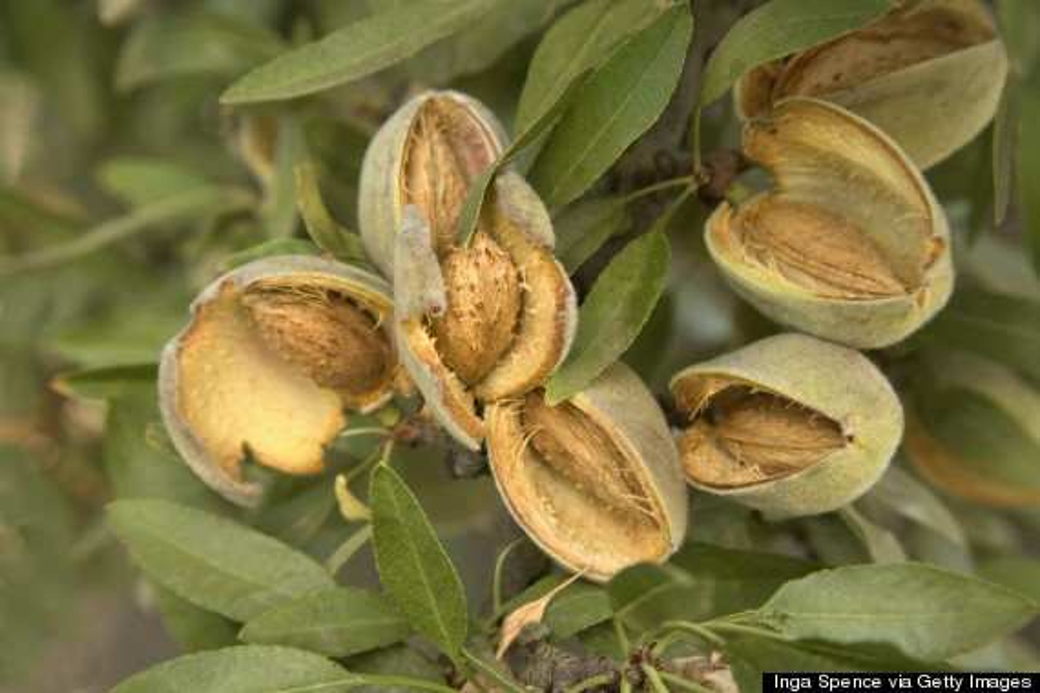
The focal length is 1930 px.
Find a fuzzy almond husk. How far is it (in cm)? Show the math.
Location: (482, 307)
Edges: (453, 434), (511, 172)
Size in the image = √((511 - 453)² + (434 - 172)²) = 268 px
Actual size ≈ 4.4 cm
Depth = focal length · actual size / size in the image = 1930 · 4.4 / 268 = 31.7 cm
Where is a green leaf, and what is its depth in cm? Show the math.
Location: (214, 558)
Edges: (110, 520), (332, 588)
Size in the image = √((332 - 110)² + (588 - 520)²) = 232 px
Actual size ≈ 4.1 cm
Depth = focal length · actual size / size in the image = 1930 · 4.1 / 232 = 34.1 cm
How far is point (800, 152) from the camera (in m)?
0.333
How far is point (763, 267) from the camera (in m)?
0.324
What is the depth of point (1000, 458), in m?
0.389
